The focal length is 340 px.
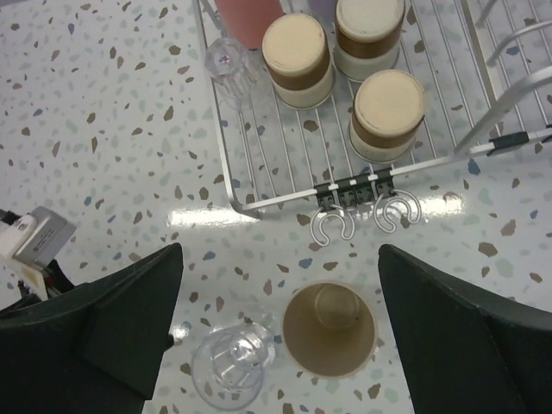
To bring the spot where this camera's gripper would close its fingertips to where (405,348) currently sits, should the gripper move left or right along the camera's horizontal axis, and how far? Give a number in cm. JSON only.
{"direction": "right", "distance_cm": 4.3}

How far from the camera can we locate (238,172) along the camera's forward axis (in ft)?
1.563

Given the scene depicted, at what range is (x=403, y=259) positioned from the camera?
12.0 centimetres

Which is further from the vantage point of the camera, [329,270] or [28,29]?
[28,29]

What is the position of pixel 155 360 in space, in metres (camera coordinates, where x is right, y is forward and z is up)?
(-0.045, 0.120, -0.053)

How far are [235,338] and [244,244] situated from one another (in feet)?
0.413

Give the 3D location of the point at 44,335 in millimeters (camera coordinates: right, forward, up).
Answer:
(-47, 66, -24)

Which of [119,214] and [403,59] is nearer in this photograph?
[403,59]

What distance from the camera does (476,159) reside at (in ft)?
1.344

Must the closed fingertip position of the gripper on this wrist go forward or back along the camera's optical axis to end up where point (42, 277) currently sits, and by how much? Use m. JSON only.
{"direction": "forward", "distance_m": 0.110}

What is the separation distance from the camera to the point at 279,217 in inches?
17.98

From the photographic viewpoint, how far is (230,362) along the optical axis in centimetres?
45.0

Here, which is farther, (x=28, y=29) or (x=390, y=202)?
(x=28, y=29)

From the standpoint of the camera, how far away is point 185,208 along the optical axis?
489 mm

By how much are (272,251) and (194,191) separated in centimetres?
14.5

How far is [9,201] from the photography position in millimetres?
563

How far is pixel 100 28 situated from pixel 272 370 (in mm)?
600

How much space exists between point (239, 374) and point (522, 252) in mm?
379

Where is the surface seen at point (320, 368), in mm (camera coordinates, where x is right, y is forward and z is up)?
(35, 311, -144)

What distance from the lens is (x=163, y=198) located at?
0.499 metres

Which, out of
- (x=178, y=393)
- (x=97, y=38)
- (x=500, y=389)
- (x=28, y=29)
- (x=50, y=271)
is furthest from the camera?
(x=28, y=29)

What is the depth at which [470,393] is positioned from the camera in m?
0.075

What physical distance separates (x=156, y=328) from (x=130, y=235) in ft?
1.392

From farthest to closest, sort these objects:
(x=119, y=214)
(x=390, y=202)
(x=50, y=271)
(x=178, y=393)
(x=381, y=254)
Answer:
(x=119, y=214) > (x=178, y=393) > (x=390, y=202) > (x=50, y=271) > (x=381, y=254)

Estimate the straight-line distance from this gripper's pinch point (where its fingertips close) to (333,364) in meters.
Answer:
0.219

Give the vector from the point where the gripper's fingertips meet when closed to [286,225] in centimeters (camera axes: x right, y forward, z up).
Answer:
(0.7, 30.4, 0.0)

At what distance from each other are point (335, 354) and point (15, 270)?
291 millimetres
